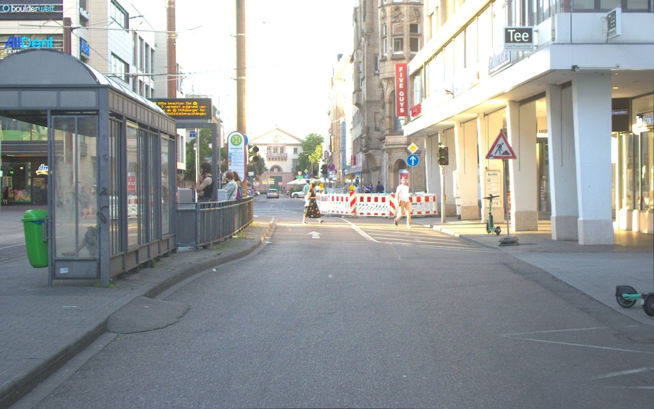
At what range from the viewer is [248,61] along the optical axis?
153 ft

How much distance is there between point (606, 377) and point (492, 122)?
34456 millimetres

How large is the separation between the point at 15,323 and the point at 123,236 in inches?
164

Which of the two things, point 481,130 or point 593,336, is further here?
point 481,130

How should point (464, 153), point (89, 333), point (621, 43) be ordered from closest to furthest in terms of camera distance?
point (89, 333), point (621, 43), point (464, 153)

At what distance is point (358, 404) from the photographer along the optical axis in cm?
818

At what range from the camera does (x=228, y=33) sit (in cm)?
4677

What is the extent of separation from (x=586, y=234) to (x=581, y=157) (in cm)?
207

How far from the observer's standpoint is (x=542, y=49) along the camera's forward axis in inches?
1178

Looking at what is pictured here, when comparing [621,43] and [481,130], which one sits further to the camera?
[481,130]

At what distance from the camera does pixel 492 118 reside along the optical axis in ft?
143

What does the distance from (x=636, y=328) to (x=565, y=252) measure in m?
13.7

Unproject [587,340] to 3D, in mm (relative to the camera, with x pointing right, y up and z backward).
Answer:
(2673, -1419, -11892)

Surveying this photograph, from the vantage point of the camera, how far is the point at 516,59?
109ft

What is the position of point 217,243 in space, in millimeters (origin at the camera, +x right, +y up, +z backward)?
(-2264, -908, -24510)

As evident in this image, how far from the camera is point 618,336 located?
12281 millimetres

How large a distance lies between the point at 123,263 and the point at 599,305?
20.7ft

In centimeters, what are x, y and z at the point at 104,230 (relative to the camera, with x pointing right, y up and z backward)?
(-342, -46, -1813)

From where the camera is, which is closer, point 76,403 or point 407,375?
point 76,403

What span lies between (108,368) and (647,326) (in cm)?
676

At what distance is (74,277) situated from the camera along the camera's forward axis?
15.0 metres

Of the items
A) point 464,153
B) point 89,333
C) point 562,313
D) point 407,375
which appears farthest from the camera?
point 464,153

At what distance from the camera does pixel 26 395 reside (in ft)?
26.5
